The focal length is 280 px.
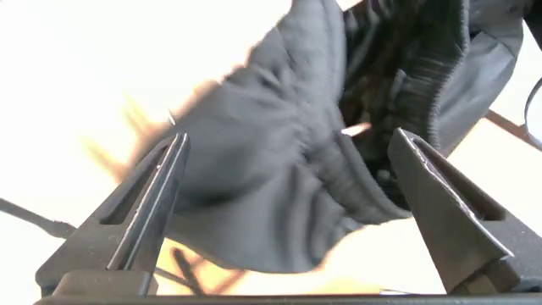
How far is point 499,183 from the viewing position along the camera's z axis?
1.312 m

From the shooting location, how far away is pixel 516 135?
1.449 m

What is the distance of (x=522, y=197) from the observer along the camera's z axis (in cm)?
125.5

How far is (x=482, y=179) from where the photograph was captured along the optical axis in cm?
133.8

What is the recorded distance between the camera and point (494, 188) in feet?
4.266

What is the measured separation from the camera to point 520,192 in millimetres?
1269

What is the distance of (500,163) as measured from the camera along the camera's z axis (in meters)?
1.369

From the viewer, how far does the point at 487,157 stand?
4.594ft
